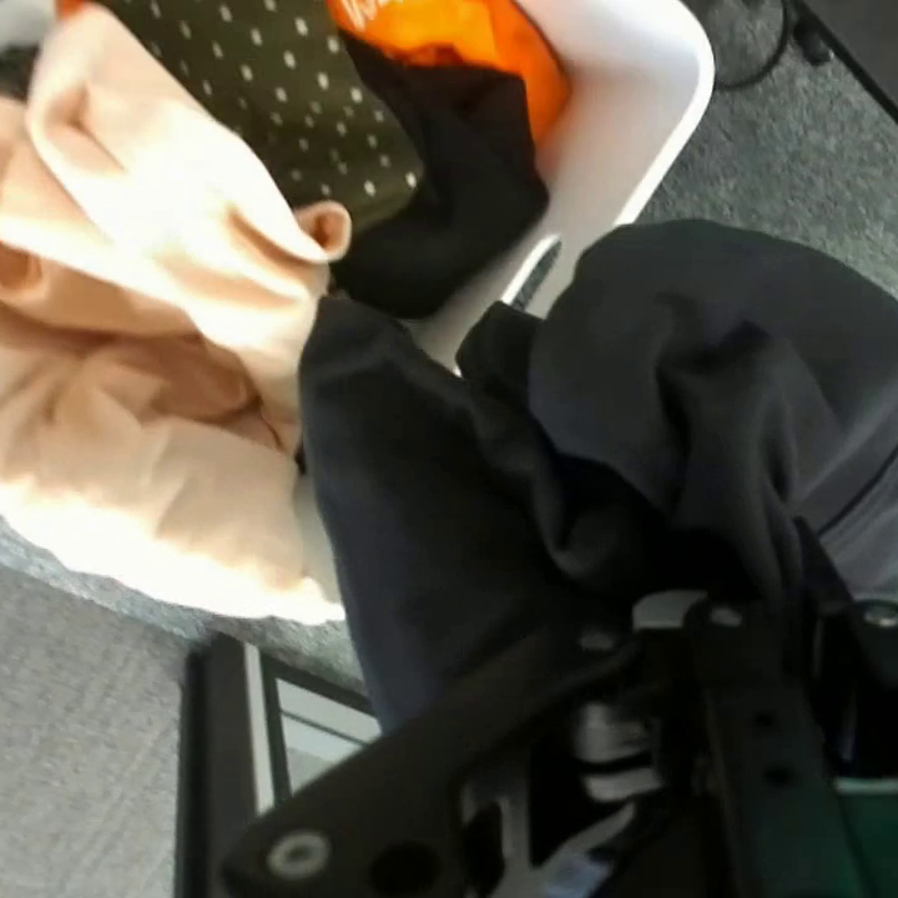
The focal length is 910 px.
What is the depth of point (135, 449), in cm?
37.4
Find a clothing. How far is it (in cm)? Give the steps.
Position in the image: (59, 272)
Opposite edges: (24, 536), (189, 97)
Size in the image = √((189 - 24)² + (536 - 97)²) = 469 px
True size ≈ 18.2 cm
Distance from the camera = focal length × true size / size in the image = 910 × 18.2 / 469 = 35.3 cm
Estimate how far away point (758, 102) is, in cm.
122.0
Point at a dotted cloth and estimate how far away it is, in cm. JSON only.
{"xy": [252, 54], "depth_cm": 37.6}
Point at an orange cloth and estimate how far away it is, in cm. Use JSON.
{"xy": [479, 41], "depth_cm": 43.7}
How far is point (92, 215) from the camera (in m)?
0.360
